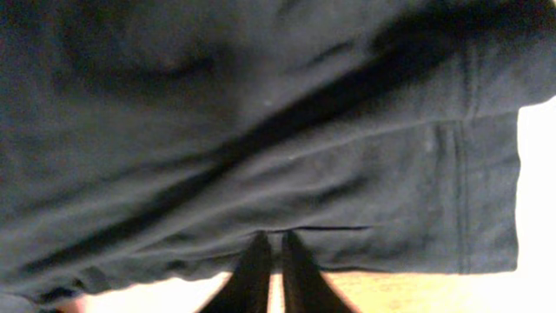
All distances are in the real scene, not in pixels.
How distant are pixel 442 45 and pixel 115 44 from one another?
0.149 metres

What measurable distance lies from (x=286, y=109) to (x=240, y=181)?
1.99 inches

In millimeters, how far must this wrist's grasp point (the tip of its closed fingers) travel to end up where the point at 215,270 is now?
121

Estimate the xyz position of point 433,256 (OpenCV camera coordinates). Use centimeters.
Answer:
(8.5, 5.5, 15.1)

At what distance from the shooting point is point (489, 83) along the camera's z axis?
10.3 centimetres

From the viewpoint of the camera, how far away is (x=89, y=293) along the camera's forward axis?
25.0cm

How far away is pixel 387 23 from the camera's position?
110 mm

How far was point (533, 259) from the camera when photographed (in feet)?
0.450

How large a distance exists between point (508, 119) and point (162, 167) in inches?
6.82

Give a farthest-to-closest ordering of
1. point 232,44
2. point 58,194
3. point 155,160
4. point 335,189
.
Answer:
point 58,194 → point 155,160 → point 335,189 → point 232,44

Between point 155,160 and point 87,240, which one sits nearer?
point 155,160

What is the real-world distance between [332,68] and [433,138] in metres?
0.055

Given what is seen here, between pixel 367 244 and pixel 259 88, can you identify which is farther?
pixel 367 244

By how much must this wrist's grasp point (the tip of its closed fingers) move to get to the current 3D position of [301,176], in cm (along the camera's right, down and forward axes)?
(1.4, -2.4, 5.4)

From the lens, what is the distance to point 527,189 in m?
0.124

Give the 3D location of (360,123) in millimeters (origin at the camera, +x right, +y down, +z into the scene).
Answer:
(37, -14, 124)

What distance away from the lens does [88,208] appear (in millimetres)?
201

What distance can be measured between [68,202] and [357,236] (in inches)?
7.94

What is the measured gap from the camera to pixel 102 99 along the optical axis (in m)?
0.158

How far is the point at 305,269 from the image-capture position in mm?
65

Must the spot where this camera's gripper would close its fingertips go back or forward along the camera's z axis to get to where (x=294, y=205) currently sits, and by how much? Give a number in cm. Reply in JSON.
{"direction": "forward", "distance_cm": 6.3}

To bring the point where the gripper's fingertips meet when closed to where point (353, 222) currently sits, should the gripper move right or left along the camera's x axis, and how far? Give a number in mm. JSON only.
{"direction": "right", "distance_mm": 43}

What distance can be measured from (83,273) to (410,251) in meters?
0.254

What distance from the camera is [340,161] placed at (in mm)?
140

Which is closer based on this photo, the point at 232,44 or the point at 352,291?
the point at 232,44

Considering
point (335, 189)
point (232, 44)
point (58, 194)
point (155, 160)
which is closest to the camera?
point (232, 44)

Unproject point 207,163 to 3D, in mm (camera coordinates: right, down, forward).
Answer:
(-39, 4, 160)
